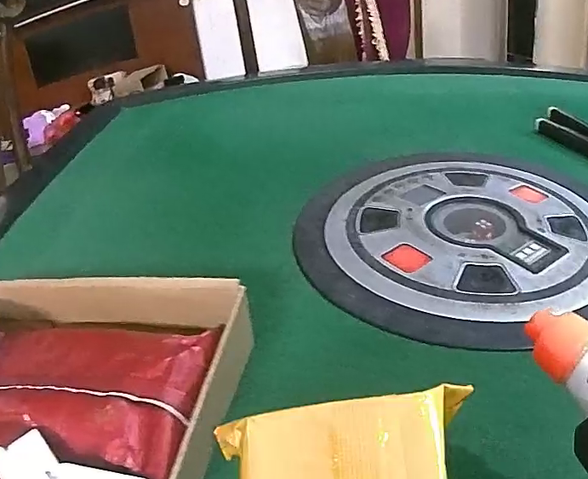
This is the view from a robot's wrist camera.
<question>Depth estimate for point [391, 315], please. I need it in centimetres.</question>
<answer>I'd estimate 26.3 cm.</answer>
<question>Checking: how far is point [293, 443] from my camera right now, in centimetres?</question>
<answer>Somewhere near 10.7 cm.</answer>
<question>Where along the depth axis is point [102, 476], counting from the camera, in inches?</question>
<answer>Roughly 6.6 in from the viewpoint.</answer>
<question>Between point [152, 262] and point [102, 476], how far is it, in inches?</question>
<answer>Approximately 7.5 in.</answer>
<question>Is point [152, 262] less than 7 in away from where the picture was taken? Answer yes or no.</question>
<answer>no</answer>
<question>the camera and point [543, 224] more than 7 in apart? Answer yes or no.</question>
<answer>yes</answer>
